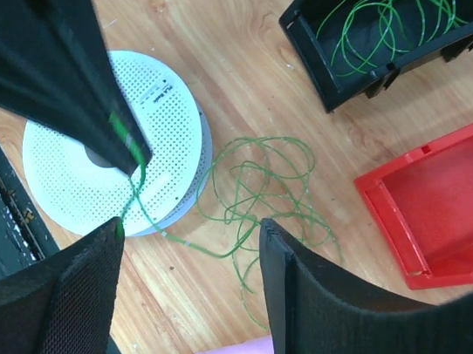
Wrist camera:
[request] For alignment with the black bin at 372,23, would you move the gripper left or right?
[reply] right
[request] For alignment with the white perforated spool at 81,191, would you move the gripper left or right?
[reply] left
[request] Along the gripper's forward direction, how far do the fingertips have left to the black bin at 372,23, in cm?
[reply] 32.1 centimetres
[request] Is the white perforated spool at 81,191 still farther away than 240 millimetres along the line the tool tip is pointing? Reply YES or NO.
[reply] NO
